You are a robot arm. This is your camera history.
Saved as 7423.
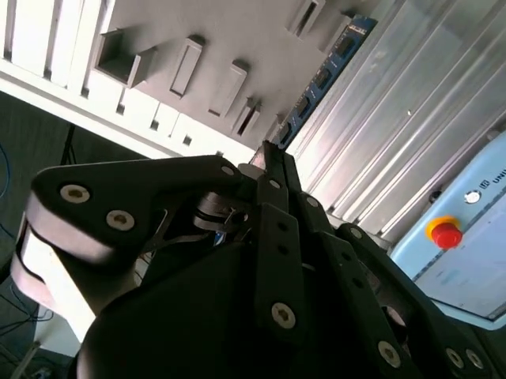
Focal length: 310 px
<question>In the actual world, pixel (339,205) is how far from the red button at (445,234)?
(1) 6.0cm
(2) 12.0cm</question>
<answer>2</answer>
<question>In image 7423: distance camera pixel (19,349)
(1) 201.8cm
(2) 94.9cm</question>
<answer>1</answer>
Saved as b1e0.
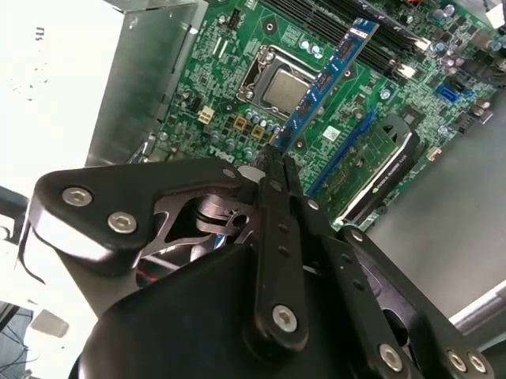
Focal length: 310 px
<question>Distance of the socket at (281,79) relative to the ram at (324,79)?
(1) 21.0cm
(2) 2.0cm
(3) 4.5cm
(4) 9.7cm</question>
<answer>4</answer>
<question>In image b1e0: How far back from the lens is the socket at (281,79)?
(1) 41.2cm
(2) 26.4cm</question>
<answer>2</answer>
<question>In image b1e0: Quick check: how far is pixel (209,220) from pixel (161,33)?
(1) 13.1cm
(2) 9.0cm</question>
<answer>1</answer>
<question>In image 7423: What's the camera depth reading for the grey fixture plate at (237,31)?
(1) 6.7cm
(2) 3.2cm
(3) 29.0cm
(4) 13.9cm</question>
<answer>3</answer>
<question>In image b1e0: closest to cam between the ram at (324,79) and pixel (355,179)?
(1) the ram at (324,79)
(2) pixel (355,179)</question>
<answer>1</answer>
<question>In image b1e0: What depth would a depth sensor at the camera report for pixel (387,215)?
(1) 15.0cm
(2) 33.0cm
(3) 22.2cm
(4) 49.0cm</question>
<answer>2</answer>
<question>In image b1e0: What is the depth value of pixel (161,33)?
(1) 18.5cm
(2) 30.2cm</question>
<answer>1</answer>
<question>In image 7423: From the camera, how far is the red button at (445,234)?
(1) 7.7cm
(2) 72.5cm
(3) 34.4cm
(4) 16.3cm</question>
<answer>3</answer>
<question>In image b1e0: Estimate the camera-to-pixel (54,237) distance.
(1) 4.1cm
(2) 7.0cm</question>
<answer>2</answer>
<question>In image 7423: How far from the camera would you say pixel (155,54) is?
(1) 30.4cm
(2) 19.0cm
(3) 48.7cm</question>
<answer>1</answer>
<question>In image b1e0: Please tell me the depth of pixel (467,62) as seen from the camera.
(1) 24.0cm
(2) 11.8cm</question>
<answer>1</answer>
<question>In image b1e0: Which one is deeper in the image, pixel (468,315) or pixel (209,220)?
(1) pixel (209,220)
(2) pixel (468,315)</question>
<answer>2</answer>
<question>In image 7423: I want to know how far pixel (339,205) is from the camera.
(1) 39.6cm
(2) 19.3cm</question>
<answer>1</answer>
